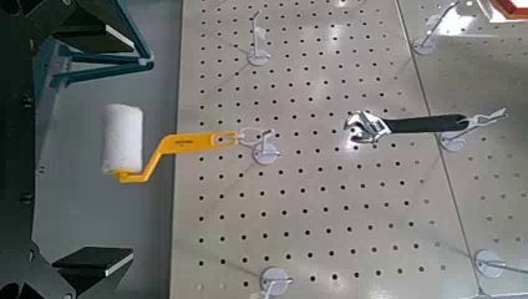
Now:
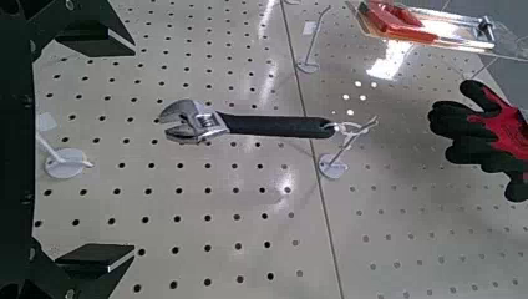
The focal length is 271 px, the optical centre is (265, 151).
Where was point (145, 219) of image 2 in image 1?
[322, 188]
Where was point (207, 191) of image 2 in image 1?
[358, 166]
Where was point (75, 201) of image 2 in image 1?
[278, 178]
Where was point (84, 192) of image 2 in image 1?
[281, 172]
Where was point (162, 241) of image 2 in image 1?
[336, 202]
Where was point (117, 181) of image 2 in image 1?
[299, 163]
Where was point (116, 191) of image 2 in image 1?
[300, 170]
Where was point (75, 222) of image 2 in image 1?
[282, 191]
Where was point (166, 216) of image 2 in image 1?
[335, 185]
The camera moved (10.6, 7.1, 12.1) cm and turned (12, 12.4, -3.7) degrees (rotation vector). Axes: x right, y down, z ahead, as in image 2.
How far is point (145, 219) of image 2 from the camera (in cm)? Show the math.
In image 1: (322, 188)
Lens distortion: small
Corrected for the turn = (322, 188) rotated by (-12, -12.4, 3.7) degrees = (259, 249)
Disparity in x = 259 − 145 = 114 px
Pixels from centre = 259 − 265 = -6 px
Depth = (focal length × move right − pixels from centre × move ahead) / disparity = (271 × 10.6 − (-6) × 12.1) / 114 = (2872.6 − (-72.6)) / 114 = 2945.2 / 114 = 25.8 cm
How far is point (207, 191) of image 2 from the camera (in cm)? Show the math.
In image 1: (358, 166)
Lens distortion: small
Corrected for the turn = (358, 166) rotated by (-12, -12.4, 3.7) degrees = (295, 227)
Disparity in x = 295 − 207 = 88 px
Pixels from centre = 295 − 265 = 30 px
Depth = (focal length × move right − pixels from centre × move ahead) / disparity = (271 × 10.6 − 30 × 12.1) / 88 = (2872.6 − 363) / 88 = 2509.6 / 88 = 28.5 cm
